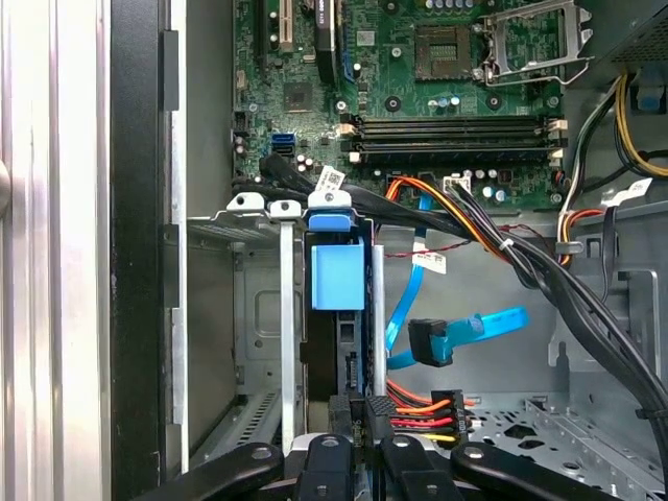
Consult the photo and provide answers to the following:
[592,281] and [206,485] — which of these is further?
[592,281]

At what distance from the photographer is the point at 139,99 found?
0.504 ft

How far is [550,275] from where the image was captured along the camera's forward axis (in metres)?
0.232

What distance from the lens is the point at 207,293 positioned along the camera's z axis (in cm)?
25.8

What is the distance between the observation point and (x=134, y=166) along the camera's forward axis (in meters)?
0.153

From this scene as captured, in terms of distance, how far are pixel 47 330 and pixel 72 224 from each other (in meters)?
0.088

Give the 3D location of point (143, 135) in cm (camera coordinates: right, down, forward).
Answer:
(-7.0, -4.5, 15.3)

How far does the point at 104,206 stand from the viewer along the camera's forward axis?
13.21 inches

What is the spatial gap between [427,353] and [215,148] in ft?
0.588

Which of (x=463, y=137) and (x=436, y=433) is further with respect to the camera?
(x=463, y=137)

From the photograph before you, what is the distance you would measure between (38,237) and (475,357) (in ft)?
1.196

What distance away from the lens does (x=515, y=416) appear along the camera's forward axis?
0.294m

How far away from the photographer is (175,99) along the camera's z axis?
0.159 metres

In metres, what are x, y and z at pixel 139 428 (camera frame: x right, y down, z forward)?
(-0.071, 0.064, 0.151)

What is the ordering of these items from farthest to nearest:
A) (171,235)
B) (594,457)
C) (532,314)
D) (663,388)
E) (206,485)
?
1. (532,314)
2. (594,457)
3. (663,388)
4. (171,235)
5. (206,485)

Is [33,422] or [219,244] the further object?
[33,422]

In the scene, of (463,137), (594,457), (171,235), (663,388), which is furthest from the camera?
(463,137)

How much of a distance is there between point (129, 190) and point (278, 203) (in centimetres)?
5.5

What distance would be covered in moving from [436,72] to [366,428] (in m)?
0.265

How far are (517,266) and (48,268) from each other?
0.353 m

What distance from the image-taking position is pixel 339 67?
0.934 feet

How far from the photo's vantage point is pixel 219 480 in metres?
0.094

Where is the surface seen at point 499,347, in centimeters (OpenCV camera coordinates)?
(13.0, 7.1, 31.9)
